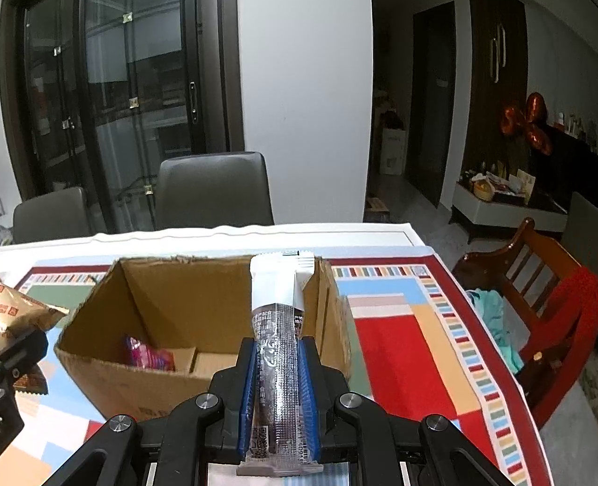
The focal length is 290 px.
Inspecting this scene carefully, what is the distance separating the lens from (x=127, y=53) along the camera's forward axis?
1036mm

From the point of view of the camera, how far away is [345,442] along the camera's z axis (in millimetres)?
59

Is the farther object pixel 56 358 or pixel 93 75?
pixel 93 75

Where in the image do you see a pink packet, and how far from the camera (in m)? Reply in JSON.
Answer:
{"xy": [148, 356], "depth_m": 0.275}

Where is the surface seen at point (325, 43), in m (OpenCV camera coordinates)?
(0.133, -0.867, 1.037)

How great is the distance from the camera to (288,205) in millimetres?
1419

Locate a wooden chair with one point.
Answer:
(539, 296)

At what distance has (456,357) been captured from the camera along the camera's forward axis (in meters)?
0.334

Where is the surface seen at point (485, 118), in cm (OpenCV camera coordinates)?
(153.6, -104.5, 184.8)

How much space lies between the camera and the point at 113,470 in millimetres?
37

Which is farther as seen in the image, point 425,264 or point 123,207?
point 123,207

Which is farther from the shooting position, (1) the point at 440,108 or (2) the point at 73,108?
(1) the point at 440,108

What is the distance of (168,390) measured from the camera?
0.526ft

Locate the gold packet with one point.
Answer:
[5,325]

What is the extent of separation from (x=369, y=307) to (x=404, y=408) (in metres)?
0.176

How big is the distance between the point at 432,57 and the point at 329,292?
3144mm

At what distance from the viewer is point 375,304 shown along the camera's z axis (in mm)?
432

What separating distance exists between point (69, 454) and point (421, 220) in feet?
8.477

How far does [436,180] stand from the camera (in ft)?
8.541

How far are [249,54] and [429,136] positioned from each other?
2296 mm
